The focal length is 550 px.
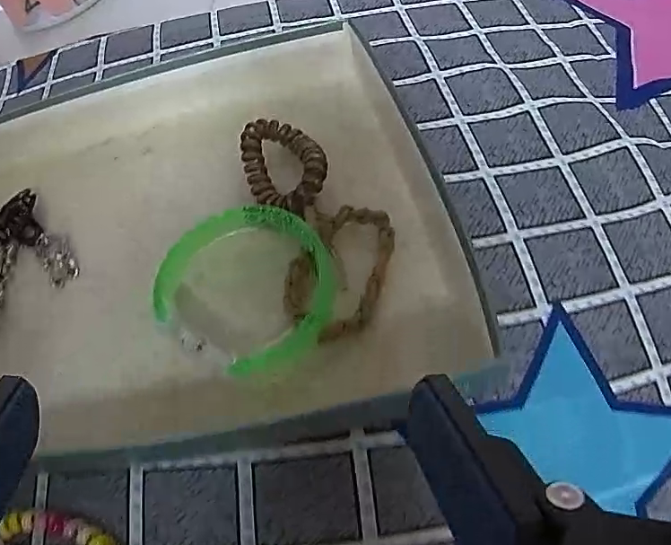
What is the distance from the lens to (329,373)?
21.2 centimetres

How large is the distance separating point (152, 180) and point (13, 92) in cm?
18.4

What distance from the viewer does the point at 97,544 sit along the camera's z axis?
0.570ft

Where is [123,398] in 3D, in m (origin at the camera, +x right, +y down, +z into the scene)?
(-0.085, 0.053, 0.210)

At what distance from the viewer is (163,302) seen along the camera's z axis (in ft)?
0.718

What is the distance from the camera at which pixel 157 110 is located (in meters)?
0.297

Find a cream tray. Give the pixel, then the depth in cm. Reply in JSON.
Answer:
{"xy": [452, 237], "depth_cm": 21.3}

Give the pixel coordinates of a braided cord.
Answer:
[358, 273]

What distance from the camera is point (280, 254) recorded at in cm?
24.2

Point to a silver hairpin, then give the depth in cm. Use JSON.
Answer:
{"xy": [8, 246], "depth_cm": 25.1}

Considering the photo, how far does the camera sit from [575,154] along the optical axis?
0.873 ft

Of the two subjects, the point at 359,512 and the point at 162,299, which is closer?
the point at 359,512

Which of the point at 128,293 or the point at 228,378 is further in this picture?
the point at 128,293

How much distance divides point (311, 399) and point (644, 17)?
0.357 metres

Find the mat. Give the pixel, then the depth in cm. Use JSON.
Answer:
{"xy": [640, 210], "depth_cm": 24.4}

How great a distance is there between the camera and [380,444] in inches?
7.81

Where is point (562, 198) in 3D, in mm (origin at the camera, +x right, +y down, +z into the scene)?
(112, -34, 253)

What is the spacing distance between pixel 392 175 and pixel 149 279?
0.126m

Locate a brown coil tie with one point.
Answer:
(286, 165)

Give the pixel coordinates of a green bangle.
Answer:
[246, 286]

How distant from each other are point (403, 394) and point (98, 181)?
0.204m

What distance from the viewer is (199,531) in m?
0.183

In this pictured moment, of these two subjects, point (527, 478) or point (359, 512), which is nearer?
point (527, 478)
